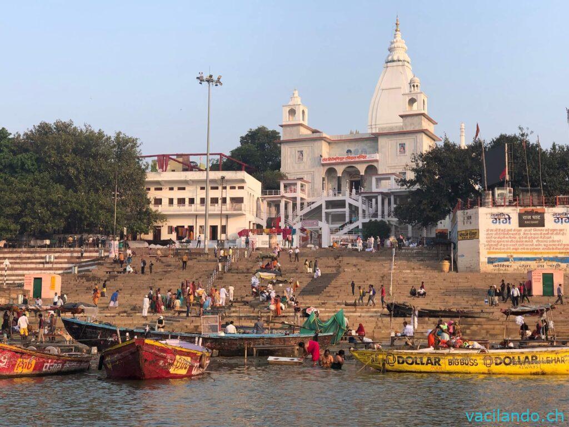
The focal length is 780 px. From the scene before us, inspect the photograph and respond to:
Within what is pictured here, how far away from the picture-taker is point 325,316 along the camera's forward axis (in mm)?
33656

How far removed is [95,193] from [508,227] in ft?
115

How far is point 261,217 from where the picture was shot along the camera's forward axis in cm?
7419

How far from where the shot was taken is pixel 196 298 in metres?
37.2

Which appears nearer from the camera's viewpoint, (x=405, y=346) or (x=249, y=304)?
(x=405, y=346)

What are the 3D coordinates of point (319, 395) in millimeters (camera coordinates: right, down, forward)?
(932, 4808, 20594)

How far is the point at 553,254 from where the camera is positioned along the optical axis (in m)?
41.8

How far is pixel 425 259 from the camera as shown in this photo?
150 feet

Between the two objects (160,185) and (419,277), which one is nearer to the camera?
(419,277)

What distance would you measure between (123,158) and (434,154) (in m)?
26.3

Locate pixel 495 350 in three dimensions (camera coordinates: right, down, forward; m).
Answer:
(6.25, 4.06, 23.09)

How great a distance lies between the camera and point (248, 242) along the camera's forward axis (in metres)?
54.0

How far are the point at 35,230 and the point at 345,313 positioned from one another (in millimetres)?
34475

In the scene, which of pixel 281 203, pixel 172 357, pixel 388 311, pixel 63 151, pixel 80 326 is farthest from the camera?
pixel 281 203

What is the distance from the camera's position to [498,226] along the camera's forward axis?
42562 millimetres

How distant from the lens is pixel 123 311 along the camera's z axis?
35812 millimetres

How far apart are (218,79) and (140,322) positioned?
2314cm

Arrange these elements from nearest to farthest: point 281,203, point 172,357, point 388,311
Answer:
1. point 172,357
2. point 388,311
3. point 281,203

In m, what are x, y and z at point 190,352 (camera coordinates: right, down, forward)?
(-2.74, 4.06, 22.84)

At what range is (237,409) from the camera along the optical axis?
746 inches

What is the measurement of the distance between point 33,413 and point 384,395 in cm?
880

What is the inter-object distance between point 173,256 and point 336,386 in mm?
29957

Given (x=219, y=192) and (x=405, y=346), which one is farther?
(x=219, y=192)
